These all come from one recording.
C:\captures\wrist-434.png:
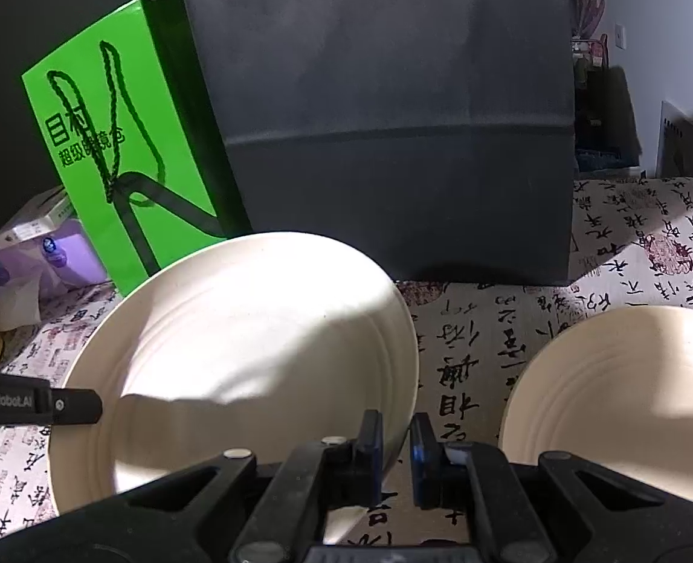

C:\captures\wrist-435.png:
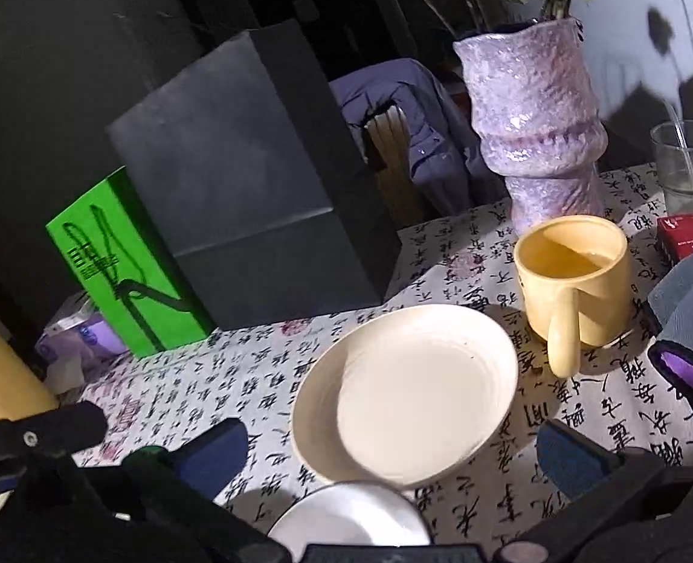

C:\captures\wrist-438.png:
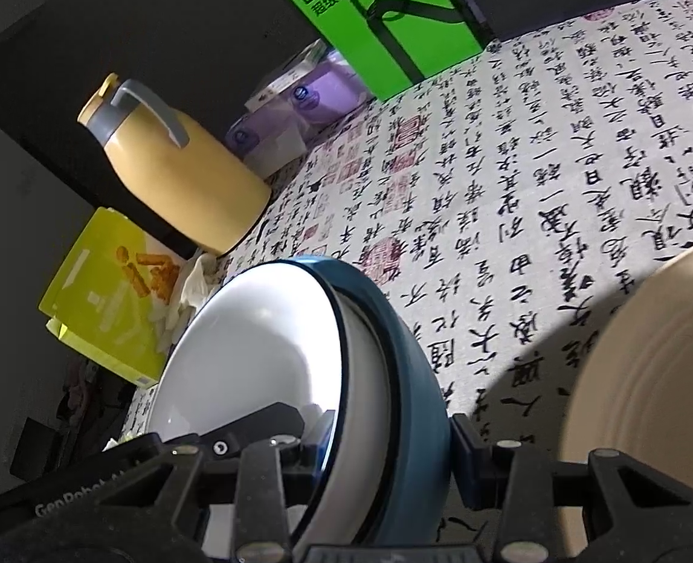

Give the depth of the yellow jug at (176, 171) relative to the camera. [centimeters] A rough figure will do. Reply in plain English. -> The estimated depth of the yellow jug at (176, 171) from the camera is 59 cm.
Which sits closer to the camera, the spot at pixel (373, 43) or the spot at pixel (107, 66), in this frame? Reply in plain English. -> Comparing how far the spot at pixel (373, 43) and the spot at pixel (107, 66) are from the camera, the nearer is the spot at pixel (373, 43).
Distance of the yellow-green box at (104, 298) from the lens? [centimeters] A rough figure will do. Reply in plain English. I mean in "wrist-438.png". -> From the lens, the yellow-green box at (104, 298) is about 56 cm away.
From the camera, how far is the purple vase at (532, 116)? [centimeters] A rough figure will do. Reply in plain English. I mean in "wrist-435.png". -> The range from the camera to the purple vase at (532, 116) is 37 cm.
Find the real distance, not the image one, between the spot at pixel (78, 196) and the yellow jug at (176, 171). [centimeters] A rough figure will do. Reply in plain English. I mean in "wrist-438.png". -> The straight-line distance between the spot at pixel (78, 196) and the yellow jug at (176, 171) is 252 cm.
